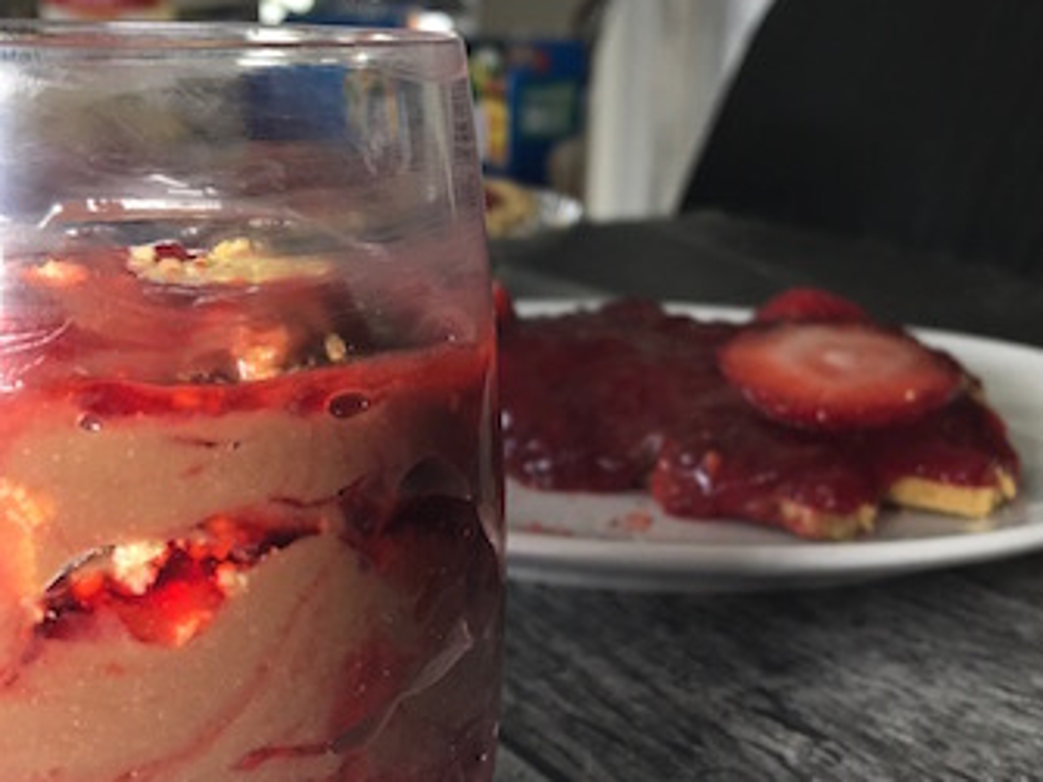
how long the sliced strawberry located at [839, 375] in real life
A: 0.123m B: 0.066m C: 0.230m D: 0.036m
D

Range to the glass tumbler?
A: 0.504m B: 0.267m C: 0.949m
B

